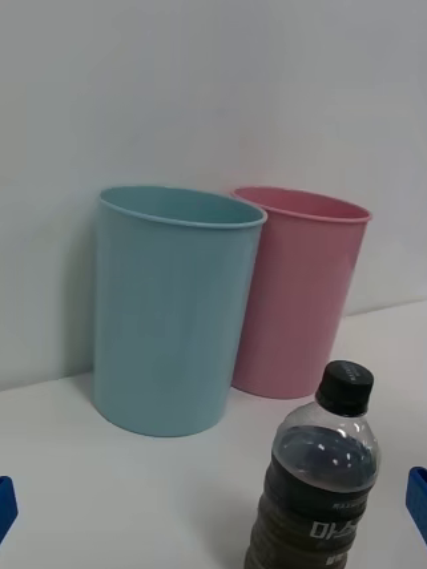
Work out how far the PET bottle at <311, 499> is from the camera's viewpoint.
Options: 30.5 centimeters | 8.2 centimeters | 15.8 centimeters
30.5 centimeters
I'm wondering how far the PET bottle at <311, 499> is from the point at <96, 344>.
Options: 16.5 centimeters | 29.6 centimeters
29.6 centimeters
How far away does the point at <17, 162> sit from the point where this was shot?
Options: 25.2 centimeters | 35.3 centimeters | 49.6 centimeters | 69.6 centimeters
49.6 centimeters
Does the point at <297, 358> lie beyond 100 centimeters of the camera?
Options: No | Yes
No
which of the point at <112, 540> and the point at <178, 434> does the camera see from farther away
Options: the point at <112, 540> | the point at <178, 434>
the point at <178, 434>
